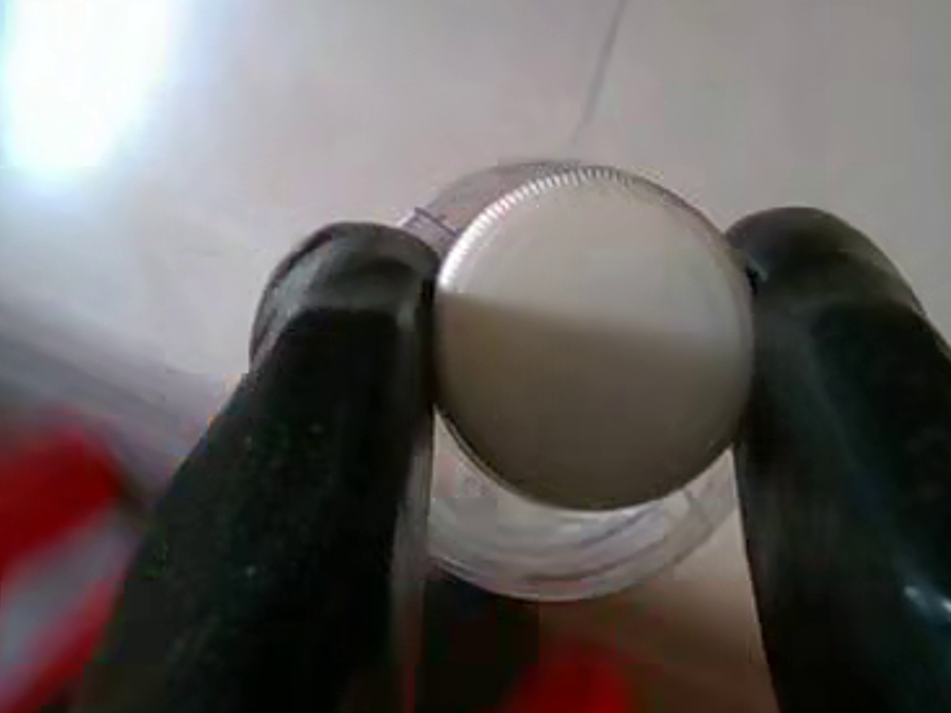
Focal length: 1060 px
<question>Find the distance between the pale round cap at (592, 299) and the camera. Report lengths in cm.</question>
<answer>8.5 centimetres</answer>
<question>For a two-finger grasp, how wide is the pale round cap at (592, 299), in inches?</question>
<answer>1.0 inches</answer>
